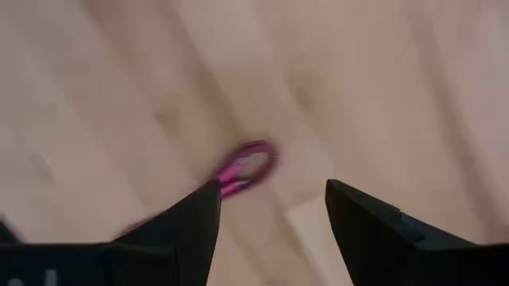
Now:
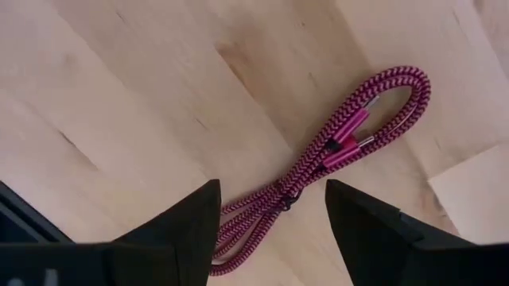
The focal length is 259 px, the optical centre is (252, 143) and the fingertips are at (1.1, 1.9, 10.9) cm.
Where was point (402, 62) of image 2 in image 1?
[267, 132]
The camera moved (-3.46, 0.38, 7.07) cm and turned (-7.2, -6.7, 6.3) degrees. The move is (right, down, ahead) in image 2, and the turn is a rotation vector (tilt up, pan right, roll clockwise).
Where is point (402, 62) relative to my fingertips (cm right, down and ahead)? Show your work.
In image 1: (267, 132)
Lens distortion: small
Corrected for the turn = (267, 132) rotated by (7.2, 6.7, -6.3) degrees = (295, 95)
Shift in x = 295 - 402 = -107 px
Pixels from centre = 295 - 252 = 43 px
Depth = (focal length * move right - pixels from centre * move ahead) / shift = (259 * (-3.46) - 43 * 7.07) / (-107) = (-896.14 - 304.01) / (-107) = -1200.15 / (-107) = 11.2 cm
Right of the camera = (x - centre x) * depth / focal length = (402 - 252) * 11.2 / 259 = 6.5 cm
Down from the camera = (y - centre y) * depth / focal length = (62 - 143) * 11.2 / 259 = -3.5 cm
From the fingertips = (right, down, depth) - fingertips = (6.5, -3.5, 11.2) - (1.1, 1.9, 10.9) = (5.4, -5.4, 0.3) cm
Between the fingers? no
